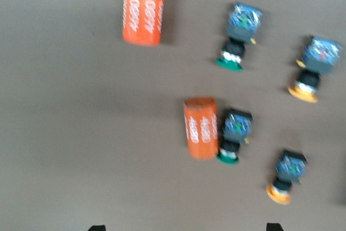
What's the offset between my fingertips and the buttons near (232, 136), per axis of my own frame?
a) right: 49 mm, up: 30 mm, forward: 228 mm b) right: 49 mm, down: 30 mm, forward: 228 mm c) left: 49 mm, down: 30 mm, forward: 228 mm d) left: 49 mm, up: 30 mm, forward: 228 mm
a
